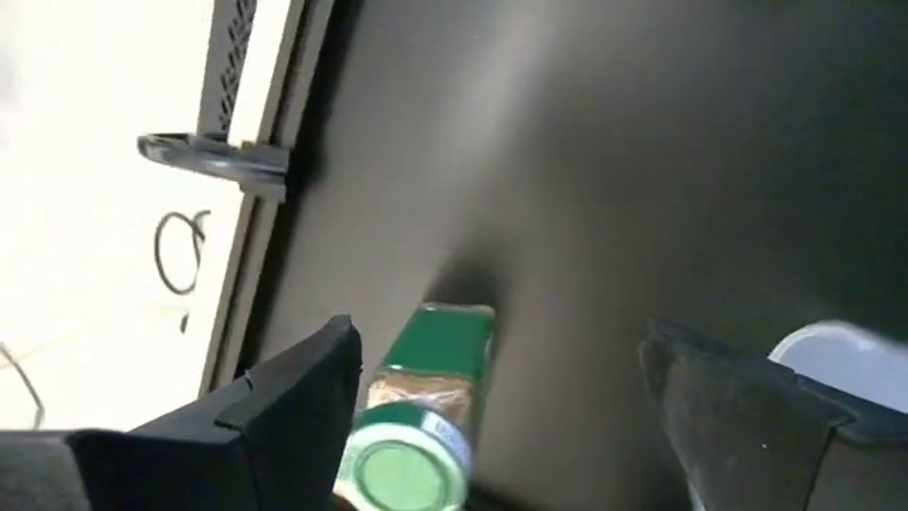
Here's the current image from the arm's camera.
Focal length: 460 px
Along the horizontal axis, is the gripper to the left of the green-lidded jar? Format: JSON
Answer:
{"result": false}
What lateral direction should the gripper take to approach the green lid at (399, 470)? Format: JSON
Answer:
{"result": "left"}
